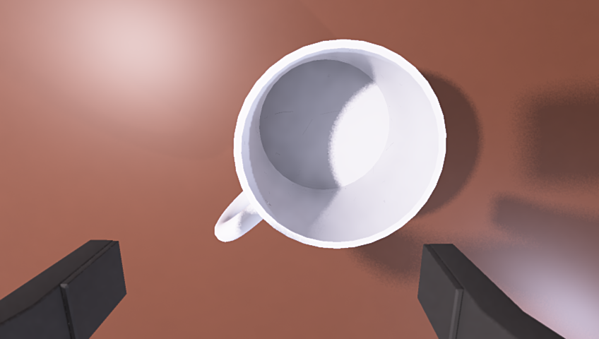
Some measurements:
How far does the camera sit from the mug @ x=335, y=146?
The mug @ x=335, y=146 has a depth from the camera of 21.5cm.

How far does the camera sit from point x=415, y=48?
Point x=415, y=48 has a depth from the camera of 20.4cm.

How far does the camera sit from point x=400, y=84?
Point x=400, y=84 has a depth from the camera of 15.7cm.

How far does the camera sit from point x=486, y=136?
Point x=486, y=136 has a depth from the camera of 21.9cm.

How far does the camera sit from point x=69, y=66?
Point x=69, y=66 has a depth from the camera of 20.3cm.

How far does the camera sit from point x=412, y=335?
Point x=412, y=335 has a depth from the camera of 26.0cm.

